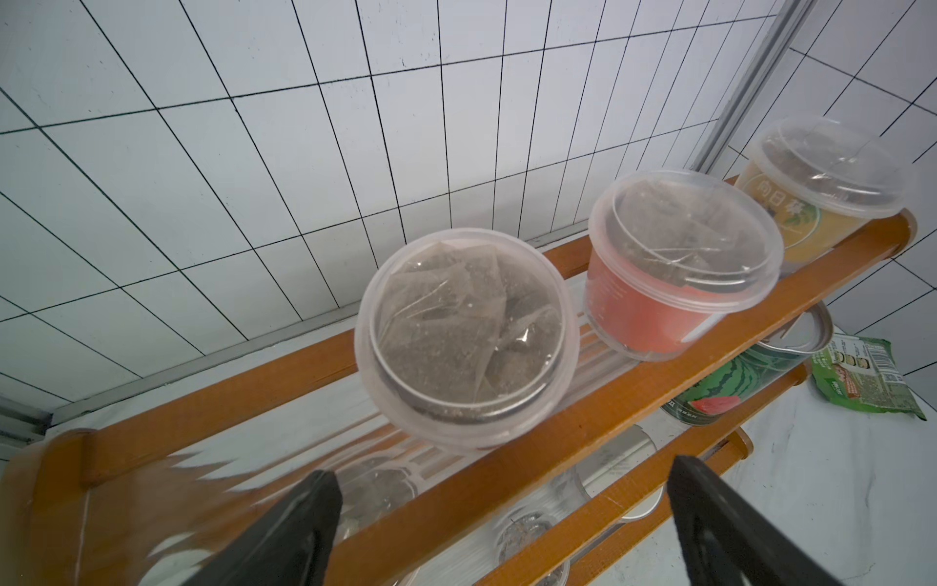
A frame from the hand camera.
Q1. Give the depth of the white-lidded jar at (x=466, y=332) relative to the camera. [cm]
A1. 11.1 cm

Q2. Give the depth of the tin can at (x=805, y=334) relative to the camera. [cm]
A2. 20.5 cm

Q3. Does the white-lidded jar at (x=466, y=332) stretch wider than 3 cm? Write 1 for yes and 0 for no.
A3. 1

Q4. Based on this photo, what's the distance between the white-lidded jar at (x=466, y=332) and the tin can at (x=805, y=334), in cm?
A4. 22.8 cm

